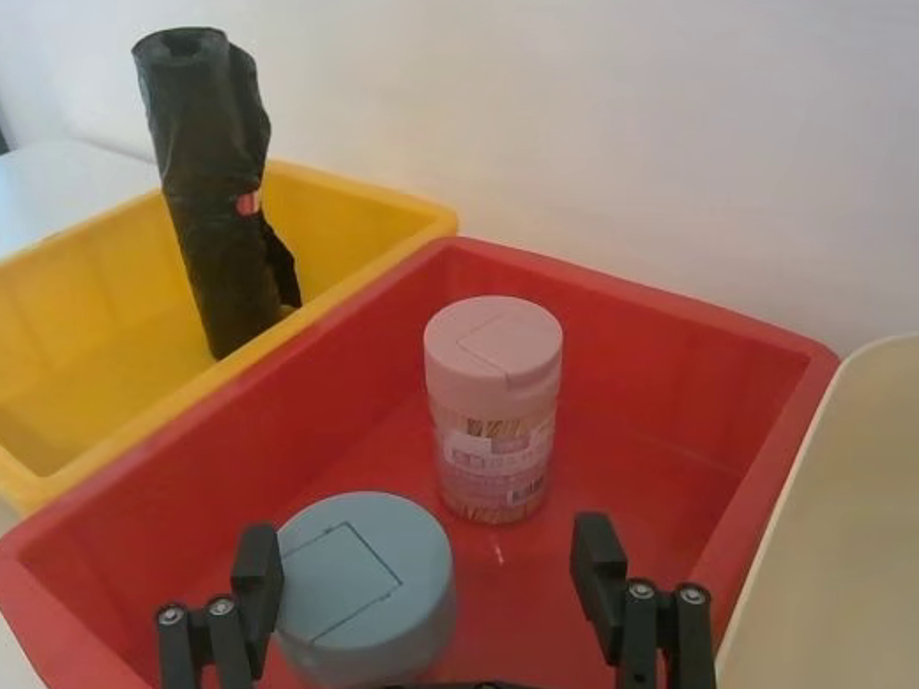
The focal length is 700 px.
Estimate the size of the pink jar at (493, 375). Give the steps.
Physical size: about 9.0 cm
Opposite edges: (493, 295), (493, 523)
Size in the image = 523 - 295 = 228 px
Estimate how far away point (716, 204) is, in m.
0.340
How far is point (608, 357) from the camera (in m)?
0.299
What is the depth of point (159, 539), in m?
0.245
